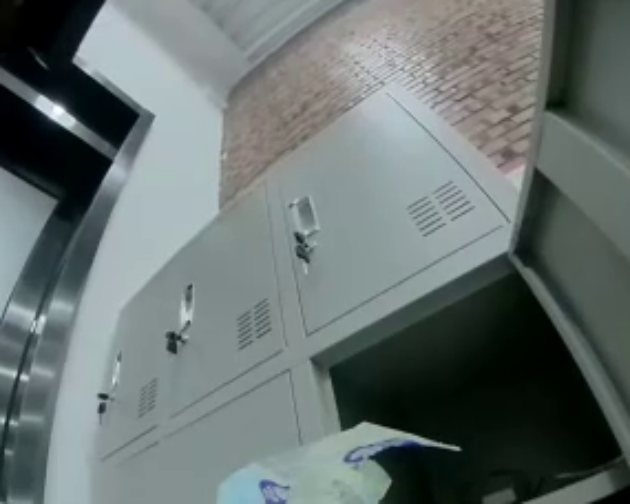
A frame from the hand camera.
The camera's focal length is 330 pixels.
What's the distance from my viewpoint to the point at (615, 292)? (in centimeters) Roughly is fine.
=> Roughly 18 cm from the viewpoint.
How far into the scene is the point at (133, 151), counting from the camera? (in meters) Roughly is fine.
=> Around 1.50 m.
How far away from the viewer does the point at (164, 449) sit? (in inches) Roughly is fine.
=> The depth is 17 in.
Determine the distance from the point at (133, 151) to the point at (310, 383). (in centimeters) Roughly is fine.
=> ~155 cm
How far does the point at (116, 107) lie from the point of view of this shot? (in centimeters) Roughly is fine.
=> I'd estimate 168 cm.
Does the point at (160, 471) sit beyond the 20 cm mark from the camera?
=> Yep.
